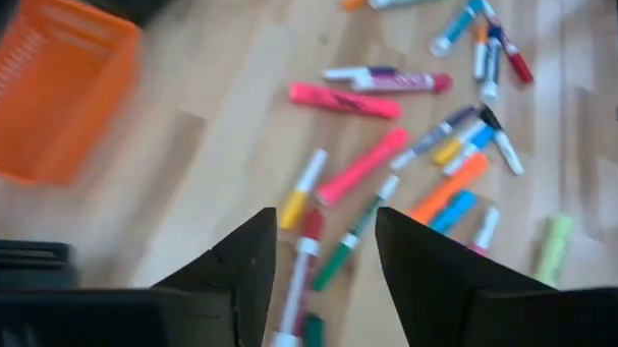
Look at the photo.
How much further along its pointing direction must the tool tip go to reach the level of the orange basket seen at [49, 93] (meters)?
Around 0.206 metres forward.

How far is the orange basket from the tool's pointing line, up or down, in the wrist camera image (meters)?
0.017 metres up in the tool frame.

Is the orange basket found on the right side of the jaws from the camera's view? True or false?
false

